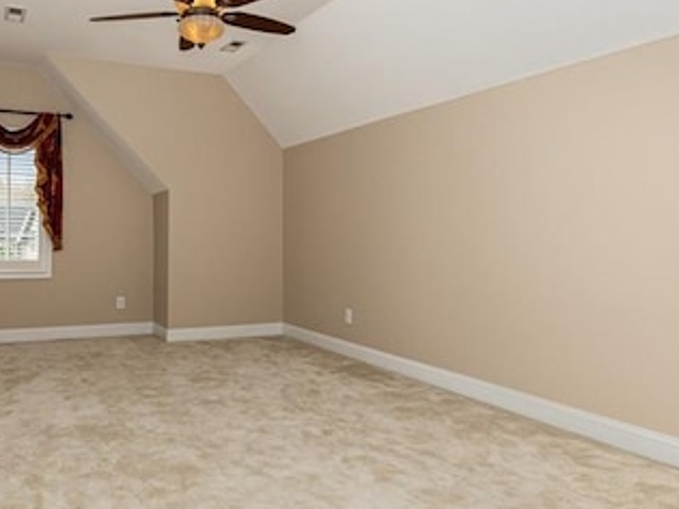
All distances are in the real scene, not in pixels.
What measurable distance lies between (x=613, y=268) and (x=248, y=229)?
371 cm

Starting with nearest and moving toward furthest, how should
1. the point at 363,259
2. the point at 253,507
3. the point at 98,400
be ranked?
the point at 253,507 → the point at 98,400 → the point at 363,259

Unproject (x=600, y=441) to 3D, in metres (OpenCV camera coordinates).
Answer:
(1.38, 1.03, 3.69)

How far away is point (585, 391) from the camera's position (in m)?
3.81

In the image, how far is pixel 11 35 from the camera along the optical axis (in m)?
4.49

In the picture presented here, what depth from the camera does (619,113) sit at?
3646 mm

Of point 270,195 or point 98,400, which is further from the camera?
point 270,195

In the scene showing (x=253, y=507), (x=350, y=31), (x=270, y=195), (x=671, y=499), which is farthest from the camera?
(x=270, y=195)

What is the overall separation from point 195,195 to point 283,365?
2078 millimetres

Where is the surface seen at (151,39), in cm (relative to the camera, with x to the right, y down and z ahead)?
(-158, -179, 477)

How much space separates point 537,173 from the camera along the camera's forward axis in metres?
4.09

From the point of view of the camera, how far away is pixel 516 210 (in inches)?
166

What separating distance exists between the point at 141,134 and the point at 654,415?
15.0 feet

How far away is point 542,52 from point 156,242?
4.12 meters

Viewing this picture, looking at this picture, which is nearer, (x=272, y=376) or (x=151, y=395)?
(x=151, y=395)

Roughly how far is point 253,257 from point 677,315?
4.03 m

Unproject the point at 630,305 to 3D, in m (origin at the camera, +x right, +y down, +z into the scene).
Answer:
(1.49, 0.27, 3.61)

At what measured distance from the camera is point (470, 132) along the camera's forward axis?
178 inches

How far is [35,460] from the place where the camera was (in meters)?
2.71

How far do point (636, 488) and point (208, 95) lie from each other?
15.7 ft

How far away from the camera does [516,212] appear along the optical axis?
423cm

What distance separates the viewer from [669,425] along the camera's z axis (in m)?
3.44
